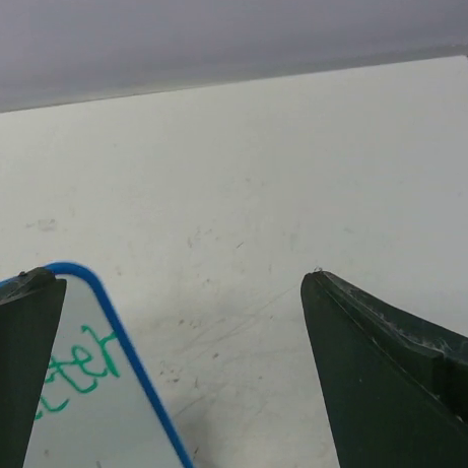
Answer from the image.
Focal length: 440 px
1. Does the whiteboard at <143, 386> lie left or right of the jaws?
Left.
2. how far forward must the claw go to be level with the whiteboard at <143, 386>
10mm.
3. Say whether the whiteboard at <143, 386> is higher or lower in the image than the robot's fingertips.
Lower.
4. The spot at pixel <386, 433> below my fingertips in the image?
Yes.
